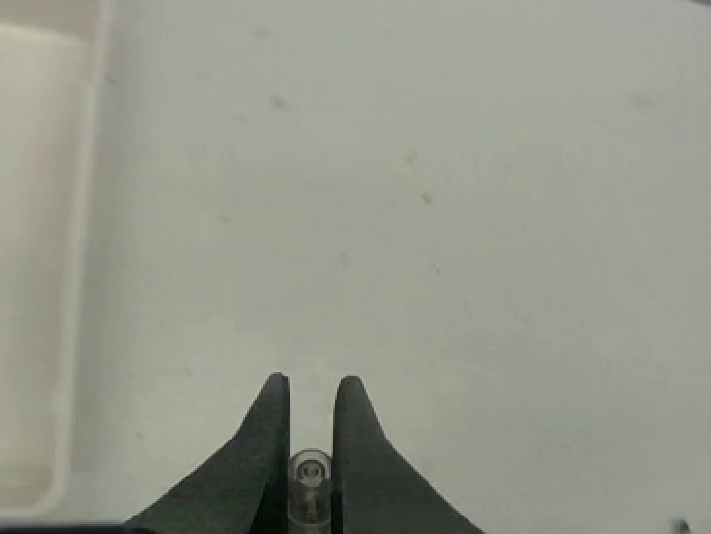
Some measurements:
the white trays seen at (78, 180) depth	40.5 centimetres.
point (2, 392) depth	37.0 centimetres.
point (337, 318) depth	44.1 centimetres.
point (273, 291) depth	43.4 centimetres.
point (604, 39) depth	57.3 centimetres.
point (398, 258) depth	46.5 centimetres.
